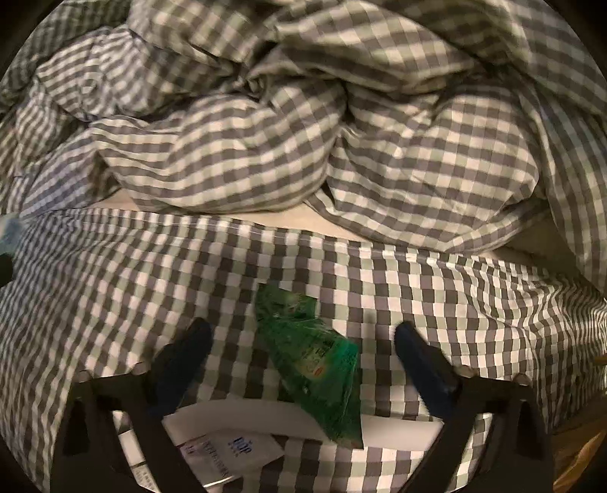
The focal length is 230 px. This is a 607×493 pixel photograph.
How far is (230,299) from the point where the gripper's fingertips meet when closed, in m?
0.054

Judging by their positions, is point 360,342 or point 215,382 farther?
point 360,342

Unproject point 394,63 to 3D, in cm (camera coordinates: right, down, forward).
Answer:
(5.2, -10.9, 9.4)

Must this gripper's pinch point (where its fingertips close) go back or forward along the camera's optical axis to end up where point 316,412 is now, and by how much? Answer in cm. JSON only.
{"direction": "back", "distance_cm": 4.0}

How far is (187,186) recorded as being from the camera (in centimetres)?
17.0

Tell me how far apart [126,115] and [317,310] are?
10.48 inches

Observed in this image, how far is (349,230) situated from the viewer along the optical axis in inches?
7.70

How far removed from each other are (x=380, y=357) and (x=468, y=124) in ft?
0.585

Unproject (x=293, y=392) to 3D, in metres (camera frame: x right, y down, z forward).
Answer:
(-0.005, 0.064, 0.096)

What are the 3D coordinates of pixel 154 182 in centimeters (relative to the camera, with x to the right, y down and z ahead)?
(-12.9, -6.3, 16.6)

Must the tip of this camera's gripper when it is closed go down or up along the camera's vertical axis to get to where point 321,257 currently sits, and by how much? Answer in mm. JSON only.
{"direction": "up", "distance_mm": 34}

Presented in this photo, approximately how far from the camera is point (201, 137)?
6.26 inches

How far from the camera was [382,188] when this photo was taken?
6.71 inches

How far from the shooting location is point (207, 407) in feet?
0.325

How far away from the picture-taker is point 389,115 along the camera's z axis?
0.143 m

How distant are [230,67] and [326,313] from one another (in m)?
0.190

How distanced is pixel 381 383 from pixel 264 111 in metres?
0.200

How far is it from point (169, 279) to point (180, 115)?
15.3cm

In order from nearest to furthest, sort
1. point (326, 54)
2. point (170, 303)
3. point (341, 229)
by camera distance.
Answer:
point (326, 54)
point (170, 303)
point (341, 229)

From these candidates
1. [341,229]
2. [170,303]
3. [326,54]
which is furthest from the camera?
[341,229]

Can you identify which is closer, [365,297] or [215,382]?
[215,382]

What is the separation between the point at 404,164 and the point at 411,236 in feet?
0.185

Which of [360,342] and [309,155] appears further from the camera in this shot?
[309,155]

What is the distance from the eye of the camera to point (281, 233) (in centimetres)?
18.0

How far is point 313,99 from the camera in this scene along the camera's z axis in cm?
14.0

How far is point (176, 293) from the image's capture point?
0.483 feet

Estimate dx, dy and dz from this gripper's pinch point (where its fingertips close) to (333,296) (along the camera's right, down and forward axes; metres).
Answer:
(0.018, -0.009, 0.024)
